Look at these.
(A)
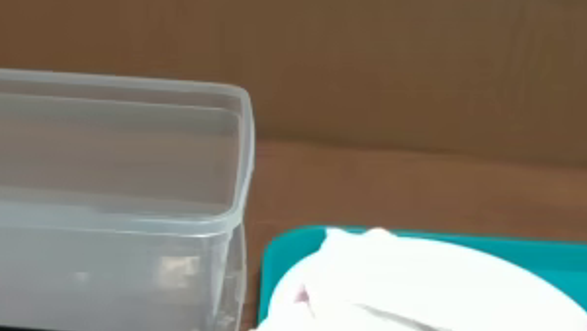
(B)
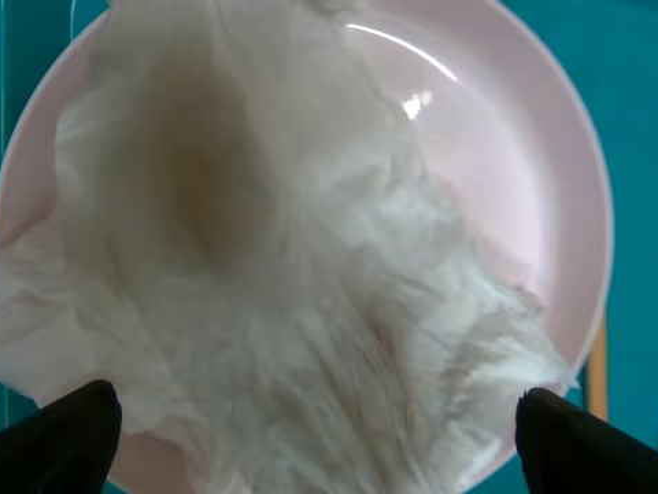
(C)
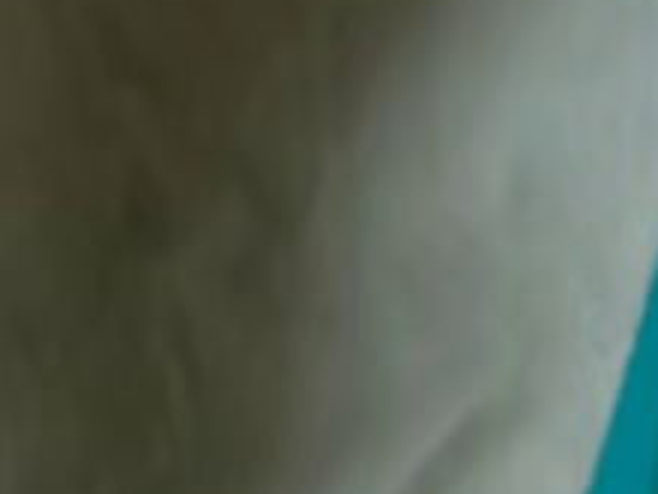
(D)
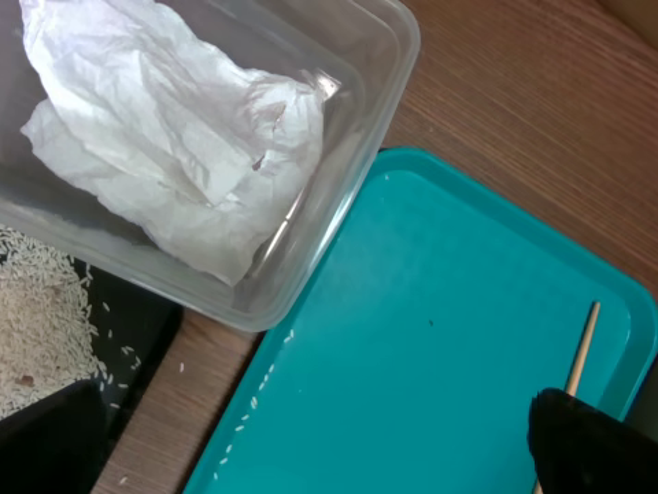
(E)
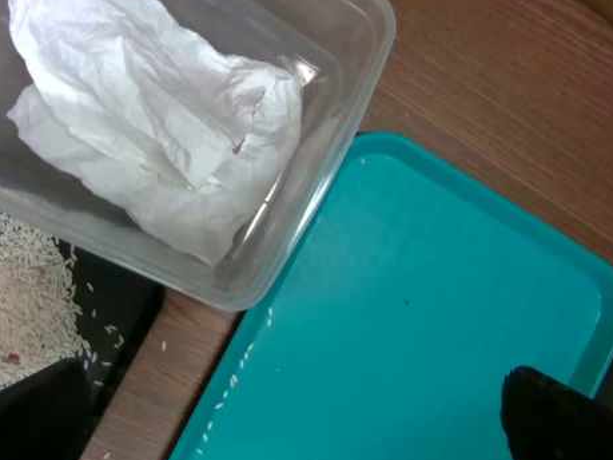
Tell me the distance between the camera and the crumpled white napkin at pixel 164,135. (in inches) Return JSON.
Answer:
{"answer_in": 9.8}
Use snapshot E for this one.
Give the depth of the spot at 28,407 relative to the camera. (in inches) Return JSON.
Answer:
{"answer_in": 2.9}
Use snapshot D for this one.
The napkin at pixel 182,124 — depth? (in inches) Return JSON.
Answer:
{"answer_in": 9.8}
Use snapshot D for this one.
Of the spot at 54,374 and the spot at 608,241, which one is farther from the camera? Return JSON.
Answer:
{"answer": "spot at 608,241"}
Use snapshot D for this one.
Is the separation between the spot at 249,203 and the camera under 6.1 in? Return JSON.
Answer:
{"answer": false}
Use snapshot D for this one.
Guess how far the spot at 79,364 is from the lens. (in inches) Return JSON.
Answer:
{"answer_in": 11.6}
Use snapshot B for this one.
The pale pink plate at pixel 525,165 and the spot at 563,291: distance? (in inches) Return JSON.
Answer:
{"answer_in": 1.9}
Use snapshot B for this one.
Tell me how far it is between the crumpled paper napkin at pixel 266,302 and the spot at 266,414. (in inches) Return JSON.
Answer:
{"answer_in": 1.4}
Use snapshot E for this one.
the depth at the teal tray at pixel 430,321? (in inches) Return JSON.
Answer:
{"answer_in": 14.0}
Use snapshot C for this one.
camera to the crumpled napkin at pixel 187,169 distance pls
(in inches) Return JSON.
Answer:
{"answer_in": 3.2}
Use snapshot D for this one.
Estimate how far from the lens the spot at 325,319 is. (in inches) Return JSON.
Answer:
{"answer_in": 13.1}
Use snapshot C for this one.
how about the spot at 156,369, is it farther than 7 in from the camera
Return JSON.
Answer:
{"answer": false}
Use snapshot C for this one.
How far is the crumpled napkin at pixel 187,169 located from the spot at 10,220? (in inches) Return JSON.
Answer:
{"answer_in": 0.6}
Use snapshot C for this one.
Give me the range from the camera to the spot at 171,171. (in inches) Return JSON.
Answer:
{"answer_in": 3.2}
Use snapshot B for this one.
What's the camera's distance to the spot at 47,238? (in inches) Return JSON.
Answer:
{"answer_in": 5.2}
